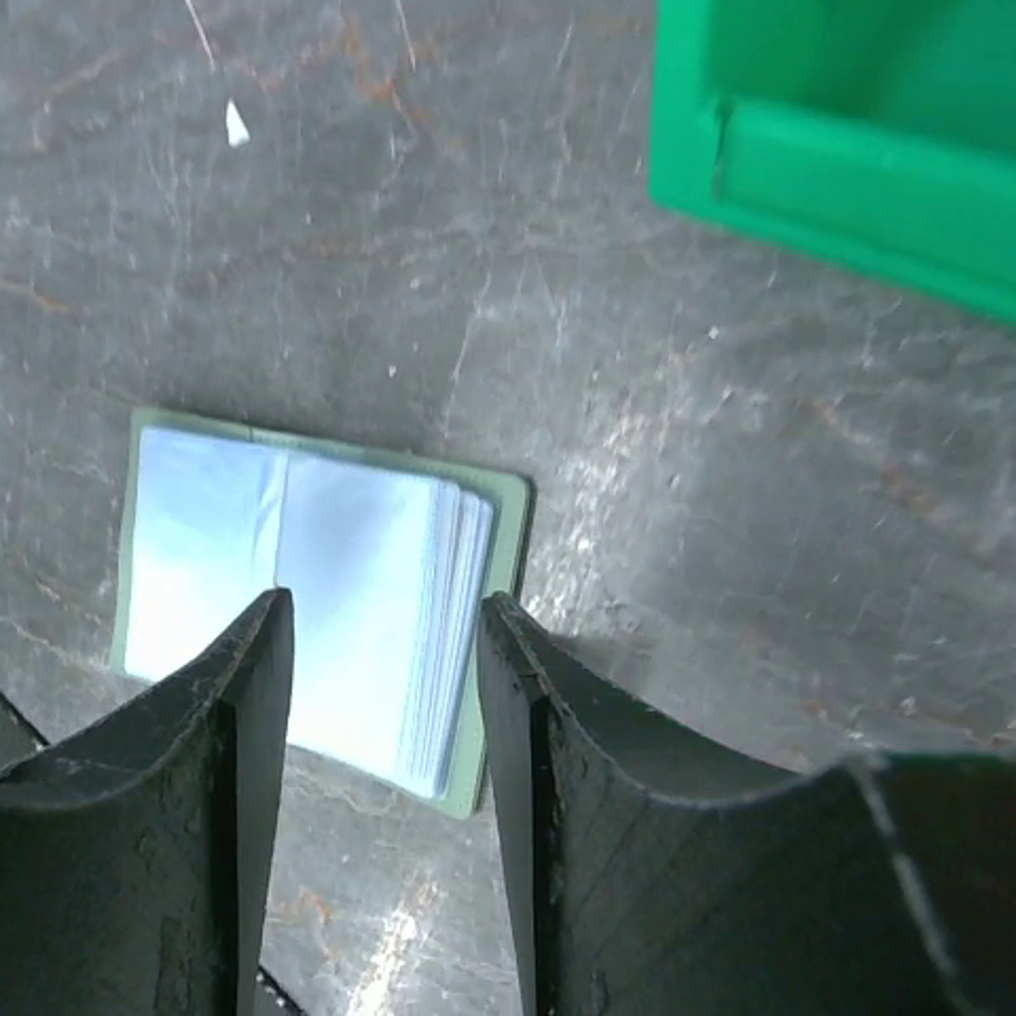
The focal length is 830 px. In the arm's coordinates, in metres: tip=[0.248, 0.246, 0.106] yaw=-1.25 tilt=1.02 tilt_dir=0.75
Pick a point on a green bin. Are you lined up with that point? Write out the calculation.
Green bin: pixel (890, 138)
Going straight down, the gripper lands at: (579, 574)
Offset right in the picture ~ 0.077 m
Offset up in the picture ~ 0.083 m
Picture right, in the arm's axes = (cos(yaw), sin(yaw)) = (cos(-1.25), sin(-1.25)) = (0.315, -0.949)
Picture up, in the arm's axes = (-sin(yaw), cos(yaw)) = (0.949, 0.315)
Move = offset right * picture right + offset up * picture up = 0.077 * (0.315, -0.949) + 0.083 * (0.949, 0.315) = (0.103, -0.047) m
Target = tip + move = (0.248, 0.246) + (0.103, -0.047) = (0.351, 0.199) m
Distance to move = sqrt(0.103**2 + (-0.047)**2) = 0.113 m
Lined up (within 0.02 m)? 0.113 >= 0.02, so no
